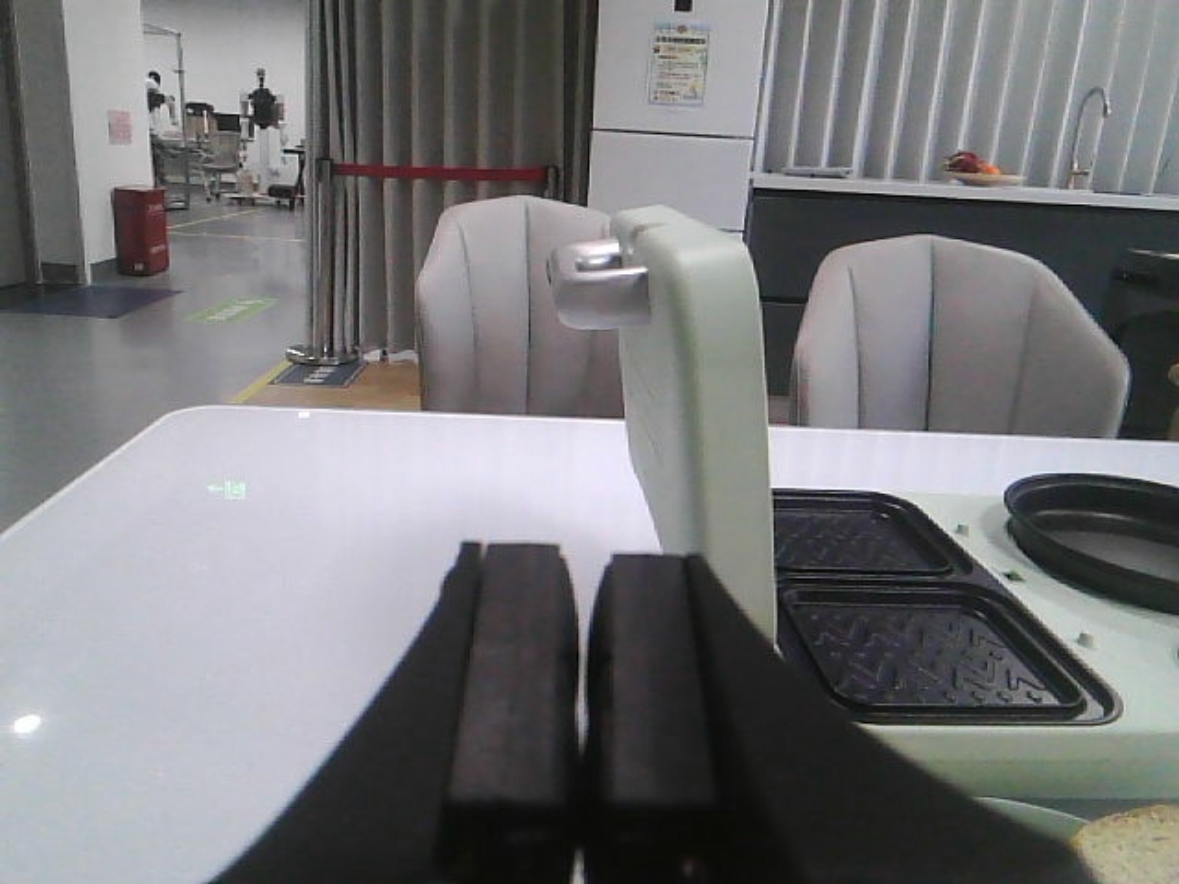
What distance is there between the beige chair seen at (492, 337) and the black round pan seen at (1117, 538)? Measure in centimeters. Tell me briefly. Just about 130.8cm.
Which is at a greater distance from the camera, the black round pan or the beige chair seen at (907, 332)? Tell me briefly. The beige chair, by depth.
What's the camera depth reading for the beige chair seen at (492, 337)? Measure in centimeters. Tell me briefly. 174.5cm or so.
